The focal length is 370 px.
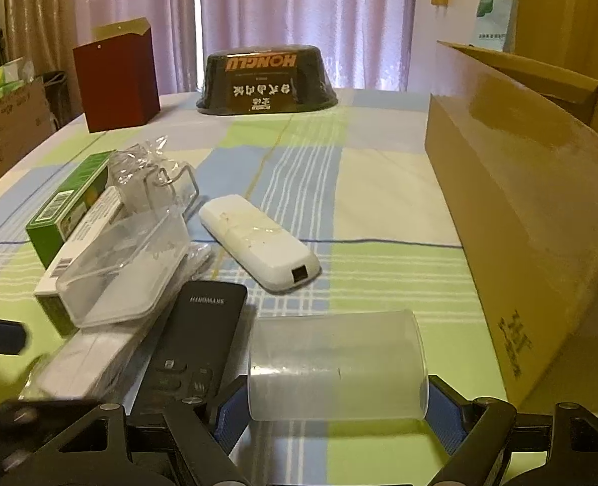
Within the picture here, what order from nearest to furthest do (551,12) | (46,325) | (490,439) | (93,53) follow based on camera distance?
1. (490,439)
2. (46,325)
3. (93,53)
4. (551,12)

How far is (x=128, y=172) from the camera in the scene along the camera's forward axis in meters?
0.251

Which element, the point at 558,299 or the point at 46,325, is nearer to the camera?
the point at 558,299

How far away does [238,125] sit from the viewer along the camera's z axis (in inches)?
18.72

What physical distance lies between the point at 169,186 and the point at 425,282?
7.70 inches

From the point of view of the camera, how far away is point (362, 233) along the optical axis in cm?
27.1

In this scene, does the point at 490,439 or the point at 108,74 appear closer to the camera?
the point at 490,439

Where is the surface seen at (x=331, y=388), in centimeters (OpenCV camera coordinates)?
(1.1, 4.9, 12.1)

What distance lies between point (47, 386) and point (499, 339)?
0.235m

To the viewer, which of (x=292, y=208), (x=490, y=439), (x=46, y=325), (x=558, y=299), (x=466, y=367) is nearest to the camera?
(x=490, y=439)

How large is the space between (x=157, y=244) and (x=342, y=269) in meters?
0.117

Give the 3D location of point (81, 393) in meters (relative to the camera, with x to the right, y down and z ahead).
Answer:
(-0.102, 0.064, 0.142)

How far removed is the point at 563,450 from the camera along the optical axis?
0.054 meters

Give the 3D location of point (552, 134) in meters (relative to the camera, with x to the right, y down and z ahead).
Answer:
(0.100, -0.048, 0.122)

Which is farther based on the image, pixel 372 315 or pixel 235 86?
pixel 235 86

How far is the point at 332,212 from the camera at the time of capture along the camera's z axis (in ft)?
0.965

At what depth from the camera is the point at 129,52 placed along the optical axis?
445mm

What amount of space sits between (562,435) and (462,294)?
16.3 cm

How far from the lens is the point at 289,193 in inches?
12.63

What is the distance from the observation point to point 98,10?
1193 mm

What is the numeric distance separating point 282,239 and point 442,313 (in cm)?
10.9

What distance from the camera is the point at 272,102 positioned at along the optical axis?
505 millimetres

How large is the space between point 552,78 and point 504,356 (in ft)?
1.102
